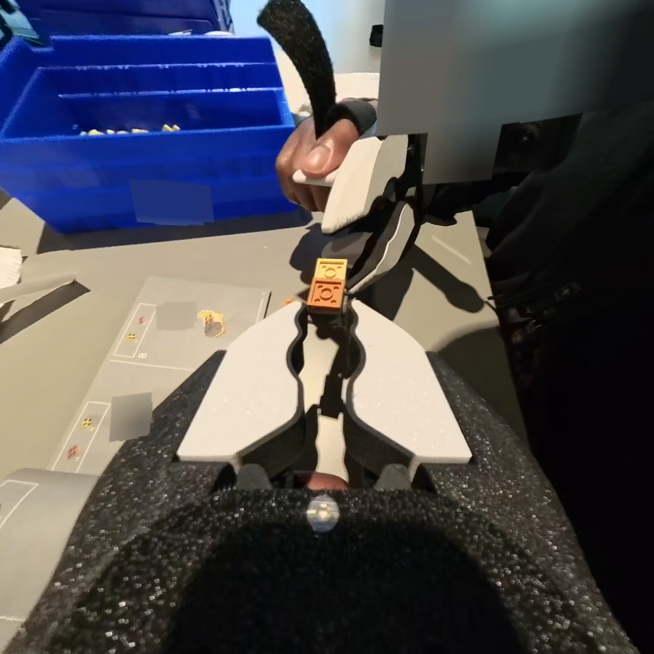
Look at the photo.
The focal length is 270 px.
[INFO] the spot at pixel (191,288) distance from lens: 280 millimeters
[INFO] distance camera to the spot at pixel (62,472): 184 millimeters
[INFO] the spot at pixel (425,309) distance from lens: 288 millimeters
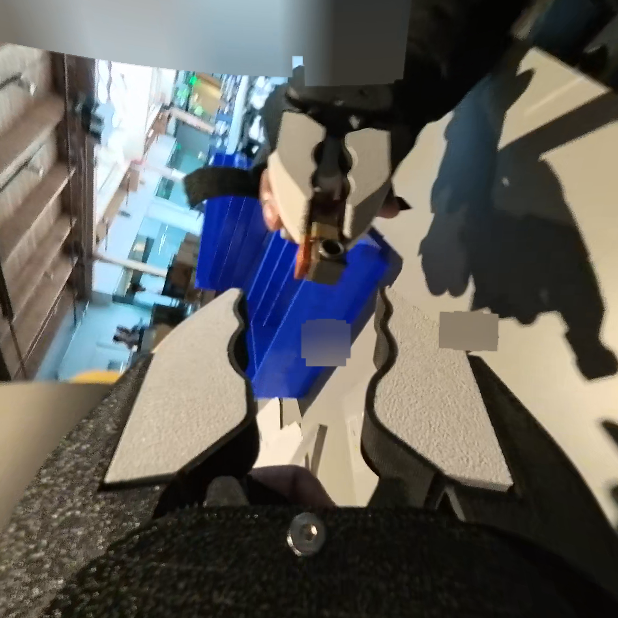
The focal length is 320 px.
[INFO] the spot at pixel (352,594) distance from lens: 42 millimeters
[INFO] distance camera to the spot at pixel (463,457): 63 millimeters
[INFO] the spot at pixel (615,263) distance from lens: 198 millimeters
